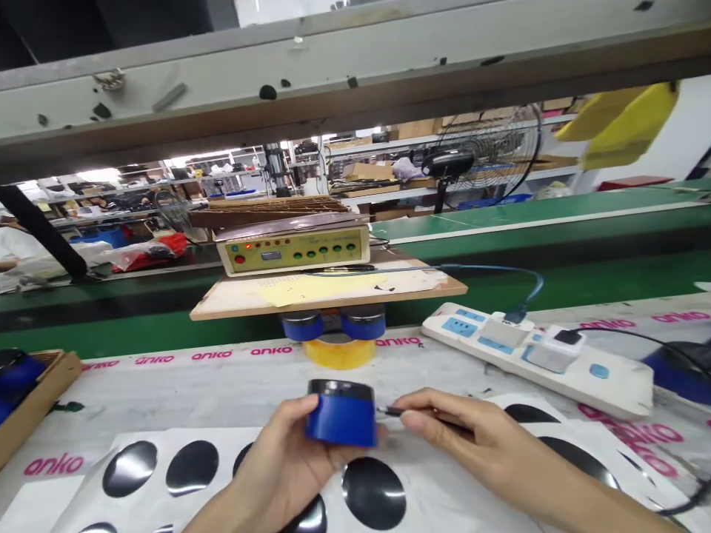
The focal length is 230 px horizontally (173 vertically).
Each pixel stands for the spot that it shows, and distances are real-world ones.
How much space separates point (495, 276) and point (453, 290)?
0.342 meters

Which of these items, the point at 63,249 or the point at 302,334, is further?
the point at 63,249

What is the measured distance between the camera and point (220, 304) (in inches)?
11.83

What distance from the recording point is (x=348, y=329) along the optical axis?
1.059 ft

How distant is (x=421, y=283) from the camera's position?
0.357m

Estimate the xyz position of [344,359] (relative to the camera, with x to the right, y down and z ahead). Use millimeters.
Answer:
(-17, 165, 320)

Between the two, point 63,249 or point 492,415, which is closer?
point 492,415

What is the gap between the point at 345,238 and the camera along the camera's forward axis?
1.305 ft

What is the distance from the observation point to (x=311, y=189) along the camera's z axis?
1908 millimetres

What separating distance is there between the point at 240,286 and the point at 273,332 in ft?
0.388

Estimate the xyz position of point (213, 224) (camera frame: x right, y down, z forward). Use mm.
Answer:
(-382, -152, 550)

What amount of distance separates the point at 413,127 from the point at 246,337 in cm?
220.0

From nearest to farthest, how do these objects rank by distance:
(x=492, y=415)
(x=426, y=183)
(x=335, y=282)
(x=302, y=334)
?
1. (x=492, y=415)
2. (x=302, y=334)
3. (x=335, y=282)
4. (x=426, y=183)

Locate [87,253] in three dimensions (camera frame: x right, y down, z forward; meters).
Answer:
(-1.060, -0.068, 0.669)

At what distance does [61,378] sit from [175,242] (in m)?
0.720

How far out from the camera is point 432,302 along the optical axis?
0.550 m

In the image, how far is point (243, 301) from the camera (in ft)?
1.012

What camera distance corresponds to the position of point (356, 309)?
1.053ft

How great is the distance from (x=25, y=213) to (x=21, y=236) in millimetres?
1435

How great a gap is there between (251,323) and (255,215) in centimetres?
38.6

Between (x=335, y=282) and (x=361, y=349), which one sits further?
(x=335, y=282)

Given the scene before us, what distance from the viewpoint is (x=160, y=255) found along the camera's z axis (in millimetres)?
680

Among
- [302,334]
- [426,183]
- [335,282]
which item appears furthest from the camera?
[426,183]
